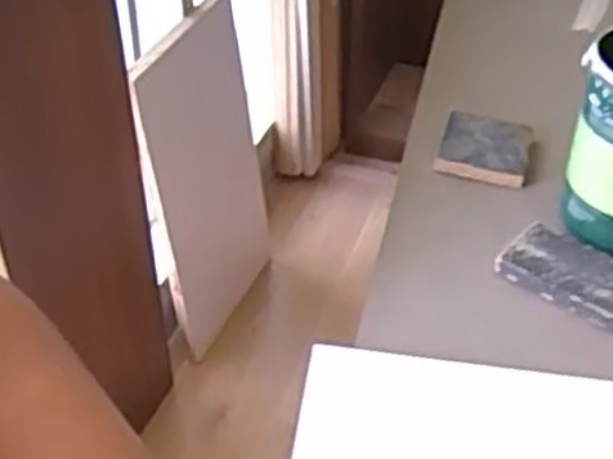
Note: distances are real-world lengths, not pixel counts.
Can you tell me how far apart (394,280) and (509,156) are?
25.8 cm

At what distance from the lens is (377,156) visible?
2.233m

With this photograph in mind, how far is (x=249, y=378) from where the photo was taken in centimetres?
176.6

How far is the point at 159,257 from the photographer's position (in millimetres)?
1709

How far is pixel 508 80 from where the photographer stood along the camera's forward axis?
57.84 inches

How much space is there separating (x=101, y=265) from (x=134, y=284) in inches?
4.93

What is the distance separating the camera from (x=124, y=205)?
160.2 centimetres

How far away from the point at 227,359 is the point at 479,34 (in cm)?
74.0

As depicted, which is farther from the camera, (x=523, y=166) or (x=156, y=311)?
(x=156, y=311)

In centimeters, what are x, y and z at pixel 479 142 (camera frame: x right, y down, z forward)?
(22.2, -11.2, 126.6)

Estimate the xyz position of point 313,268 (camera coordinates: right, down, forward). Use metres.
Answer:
(0.014, 0.081, 2.018)

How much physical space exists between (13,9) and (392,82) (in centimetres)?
127.2

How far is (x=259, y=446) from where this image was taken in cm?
170.6

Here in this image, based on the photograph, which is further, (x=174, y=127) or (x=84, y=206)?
(x=174, y=127)

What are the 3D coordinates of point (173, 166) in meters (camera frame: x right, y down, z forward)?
(-0.232, -0.109, 1.689)

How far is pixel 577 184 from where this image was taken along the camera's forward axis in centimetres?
112.0

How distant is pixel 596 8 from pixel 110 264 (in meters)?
0.877

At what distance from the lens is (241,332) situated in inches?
72.39

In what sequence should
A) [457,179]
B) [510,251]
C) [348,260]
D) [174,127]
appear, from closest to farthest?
[510,251], [457,179], [174,127], [348,260]

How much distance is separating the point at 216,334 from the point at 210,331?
0.021 m

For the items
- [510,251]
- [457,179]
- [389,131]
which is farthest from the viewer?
[389,131]

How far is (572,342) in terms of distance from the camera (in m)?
1.029

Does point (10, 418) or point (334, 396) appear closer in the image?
point (10, 418)
